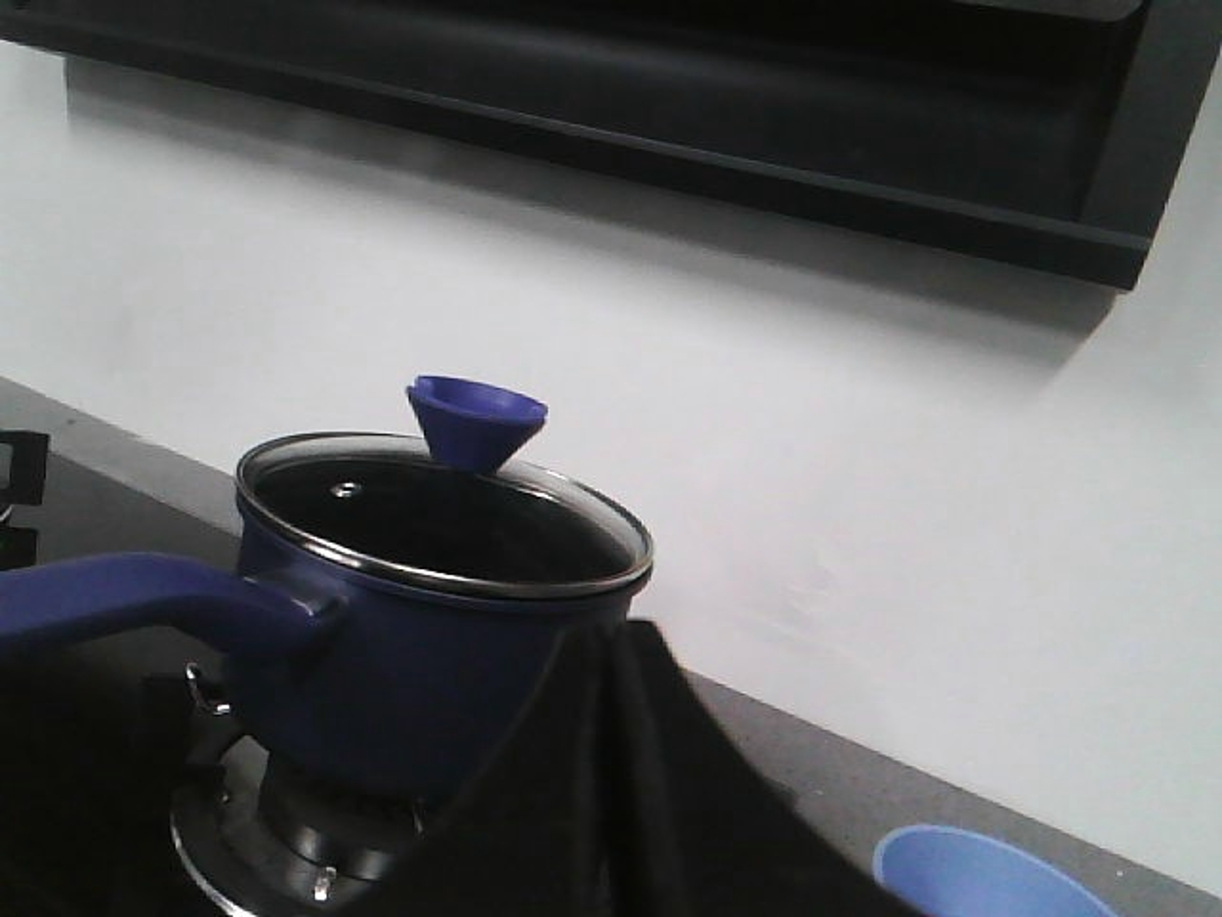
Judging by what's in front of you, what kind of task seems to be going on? Probably a kitchen task, handling cookware
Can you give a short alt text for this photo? Lidded blue saucepan on a gas stove
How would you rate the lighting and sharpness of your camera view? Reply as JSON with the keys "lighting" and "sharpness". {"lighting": "dim", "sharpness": "slightly soft"}
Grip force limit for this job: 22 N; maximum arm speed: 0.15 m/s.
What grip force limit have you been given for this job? My grip force limit is 22 N.
How wide must the gripper open to fit around the blue cone-shaped knob @ (478, 417)? ~2.0 inches
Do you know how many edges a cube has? 12 edges
